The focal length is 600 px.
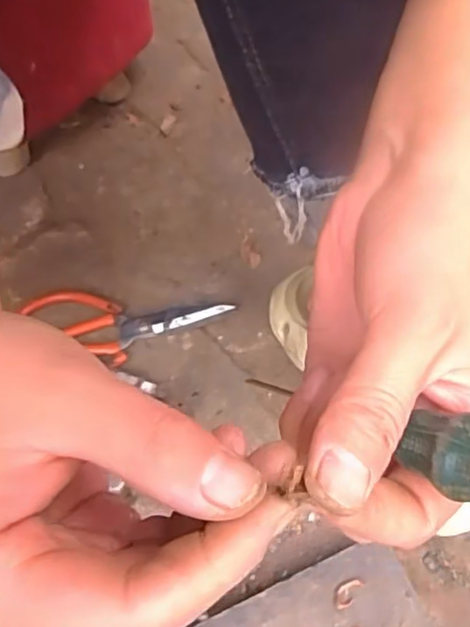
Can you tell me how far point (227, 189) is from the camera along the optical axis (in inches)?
25.63

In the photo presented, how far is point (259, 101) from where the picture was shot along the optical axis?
12.77 inches

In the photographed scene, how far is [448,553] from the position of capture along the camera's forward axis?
0.455 metres

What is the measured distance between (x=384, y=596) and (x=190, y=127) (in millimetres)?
533

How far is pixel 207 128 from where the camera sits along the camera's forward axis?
70.2 cm

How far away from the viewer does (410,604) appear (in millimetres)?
389

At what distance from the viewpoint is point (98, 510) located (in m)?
0.194

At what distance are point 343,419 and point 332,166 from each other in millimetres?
233

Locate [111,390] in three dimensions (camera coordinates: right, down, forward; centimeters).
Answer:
(-3.0, 1.9, 15.7)

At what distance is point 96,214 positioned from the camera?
0.645 metres

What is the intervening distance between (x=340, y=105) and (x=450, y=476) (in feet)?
0.784

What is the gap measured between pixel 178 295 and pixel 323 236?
0.384m

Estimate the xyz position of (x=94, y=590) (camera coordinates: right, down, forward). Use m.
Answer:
(-0.031, 0.063, 0.142)

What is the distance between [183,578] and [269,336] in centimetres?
43.2

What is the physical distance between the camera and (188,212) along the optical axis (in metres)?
0.640

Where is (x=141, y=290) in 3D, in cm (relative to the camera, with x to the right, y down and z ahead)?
(-8.6, -2.3, 59.5)

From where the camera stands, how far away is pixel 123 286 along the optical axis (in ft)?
1.969

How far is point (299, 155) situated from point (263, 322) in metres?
0.243
